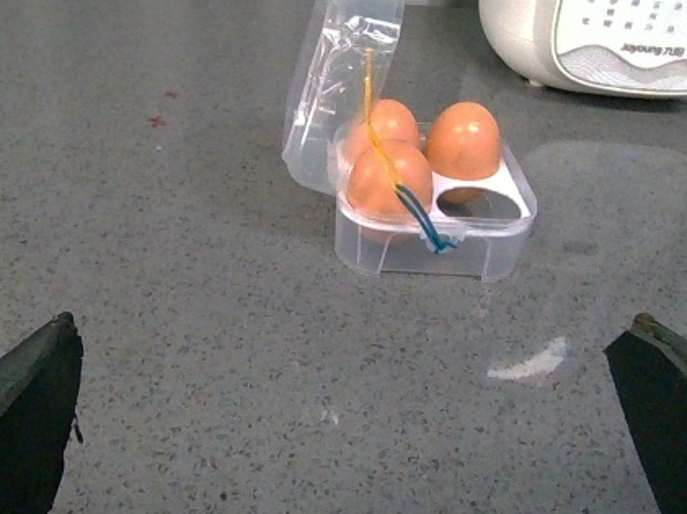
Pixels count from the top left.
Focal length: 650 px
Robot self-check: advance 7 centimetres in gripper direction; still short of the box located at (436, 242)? yes
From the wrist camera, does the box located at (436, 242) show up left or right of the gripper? right
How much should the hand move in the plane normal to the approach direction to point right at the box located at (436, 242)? right 6.1 centimetres, down 10.0 centimetres
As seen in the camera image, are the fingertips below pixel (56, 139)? yes
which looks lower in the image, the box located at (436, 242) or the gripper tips the gripper tips
